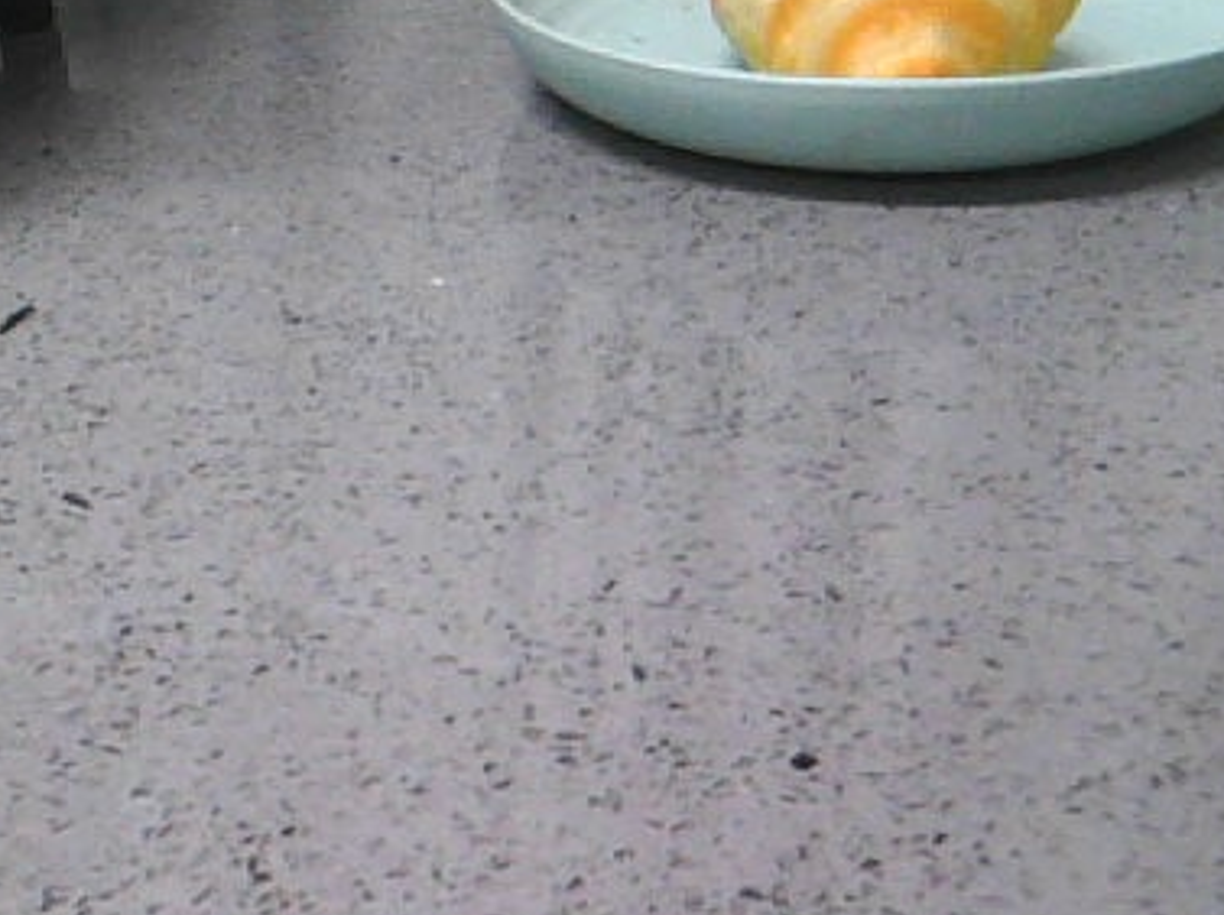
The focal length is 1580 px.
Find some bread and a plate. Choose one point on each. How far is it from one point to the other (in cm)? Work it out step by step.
Bread: at (813, 1), depth ≈ 36.0 cm
Plate: at (1193, 11), depth ≈ 40.4 cm
Difference in the image plane ≈ 10.5 cm
Depth difference = 40.4 - 36.0 = 4.4 cm
Distance = √(difference in the image plane² + depth difference²) = √(10.5² + 4.4²) = 11.4 cm
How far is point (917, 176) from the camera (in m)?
0.35
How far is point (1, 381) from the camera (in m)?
0.30
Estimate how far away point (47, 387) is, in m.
0.29
